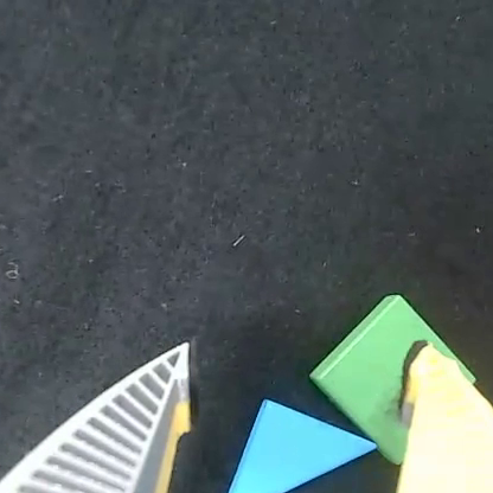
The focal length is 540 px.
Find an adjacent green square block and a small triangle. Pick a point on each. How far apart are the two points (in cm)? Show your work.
Adjacent green square block: pixel (360, 373), depth ≈ 15.2 cm
Small triangle: pixel (292, 449), depth ≈ 15.2 cm
Offset across the image ≈ 2.9 cm
Depth offset = 15.2 - 15.2 = 0.0 cm
Straight-line distance = √(offset across the image² + depth offset²) = √(2.9² + 0.0²) = 2.9 cm
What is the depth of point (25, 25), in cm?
15.4
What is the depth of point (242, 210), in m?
0.159
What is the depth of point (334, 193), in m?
0.163
